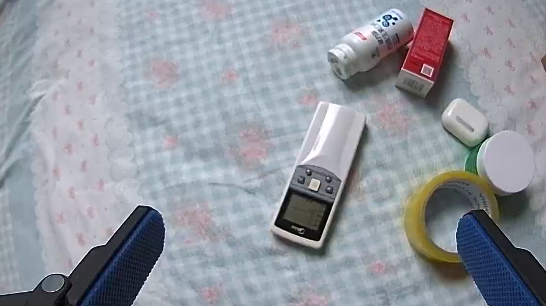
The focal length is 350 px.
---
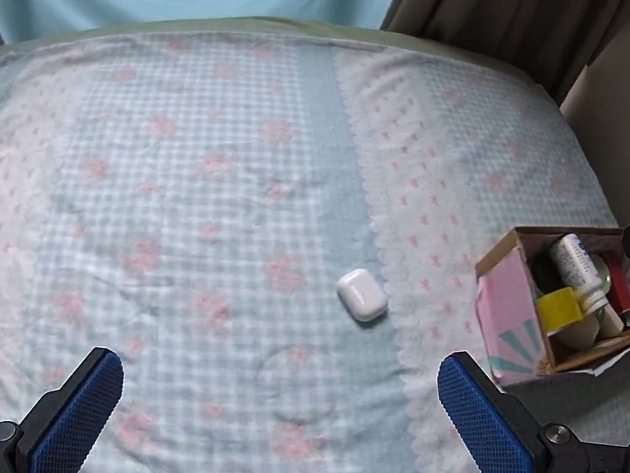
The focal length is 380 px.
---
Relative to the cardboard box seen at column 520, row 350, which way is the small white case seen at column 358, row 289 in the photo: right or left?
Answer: left
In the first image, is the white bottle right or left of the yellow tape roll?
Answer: left
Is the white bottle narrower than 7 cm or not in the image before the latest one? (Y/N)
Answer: Y
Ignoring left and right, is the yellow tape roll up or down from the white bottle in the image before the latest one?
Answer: down
